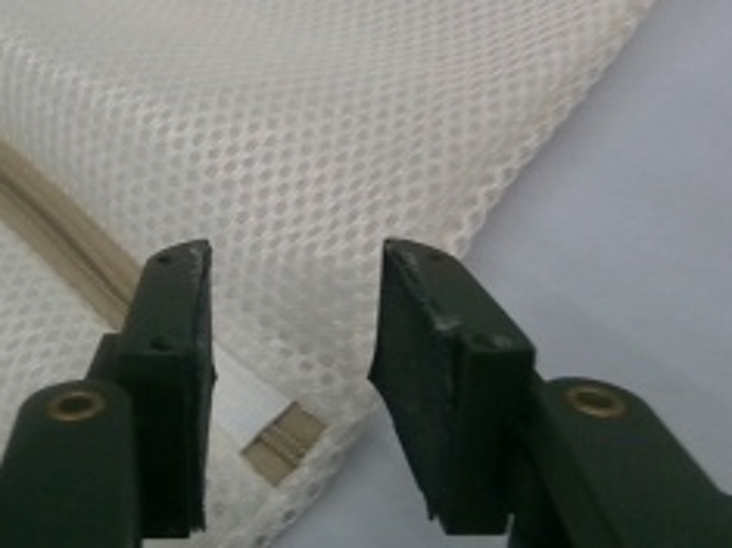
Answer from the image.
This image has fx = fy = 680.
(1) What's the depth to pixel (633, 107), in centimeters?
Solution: 16.6 cm
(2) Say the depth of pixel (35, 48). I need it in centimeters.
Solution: 16.8 cm
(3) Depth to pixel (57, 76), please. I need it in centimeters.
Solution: 16.4 cm
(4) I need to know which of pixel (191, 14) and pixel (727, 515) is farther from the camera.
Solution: Pixel (191, 14)
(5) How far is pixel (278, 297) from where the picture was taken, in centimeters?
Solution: 12.9 cm
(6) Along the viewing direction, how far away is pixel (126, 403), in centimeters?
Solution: 6.7 cm
